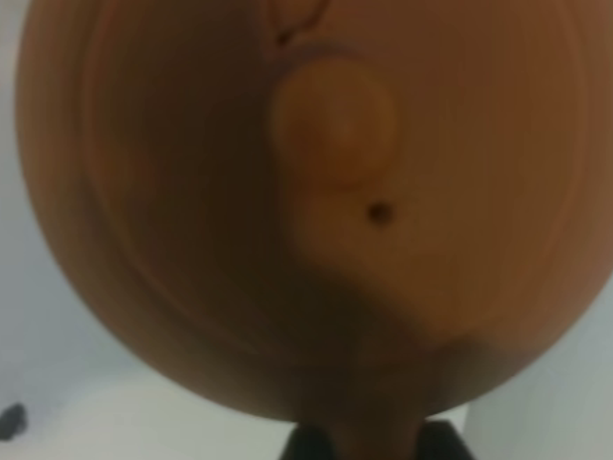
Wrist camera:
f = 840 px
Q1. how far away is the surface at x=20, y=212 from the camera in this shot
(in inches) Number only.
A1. 6.7

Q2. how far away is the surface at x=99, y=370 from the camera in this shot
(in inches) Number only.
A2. 7.9

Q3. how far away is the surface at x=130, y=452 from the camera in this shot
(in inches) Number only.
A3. 8.6

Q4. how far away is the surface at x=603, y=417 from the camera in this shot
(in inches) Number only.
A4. 12.6

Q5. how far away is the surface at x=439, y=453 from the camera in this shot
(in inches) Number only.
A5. 4.0

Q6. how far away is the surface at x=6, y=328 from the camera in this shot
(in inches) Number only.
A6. 7.0

